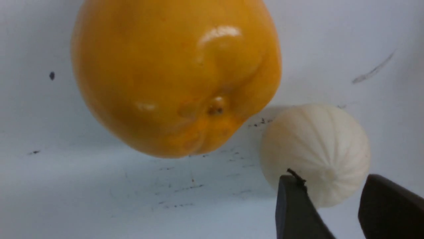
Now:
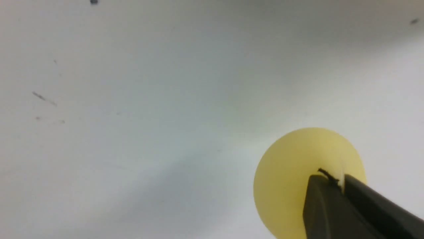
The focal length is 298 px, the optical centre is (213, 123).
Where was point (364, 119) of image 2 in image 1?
out of view
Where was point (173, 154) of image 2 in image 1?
out of view
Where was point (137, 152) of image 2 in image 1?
out of view
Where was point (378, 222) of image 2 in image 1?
on the gripper
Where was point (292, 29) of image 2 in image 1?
out of view
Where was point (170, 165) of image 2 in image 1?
out of view
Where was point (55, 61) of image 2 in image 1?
out of view
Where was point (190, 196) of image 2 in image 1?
out of view
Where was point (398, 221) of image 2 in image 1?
on the gripper
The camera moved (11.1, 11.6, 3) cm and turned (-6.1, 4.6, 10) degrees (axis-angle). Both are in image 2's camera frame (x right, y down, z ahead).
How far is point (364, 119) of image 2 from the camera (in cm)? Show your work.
Same point in image 1: out of view, so can't triangulate
Estimated depth: about 18.2 cm
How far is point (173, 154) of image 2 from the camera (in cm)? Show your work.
Same point in image 1: out of view, so can't triangulate
Estimated depth: about 18.3 cm
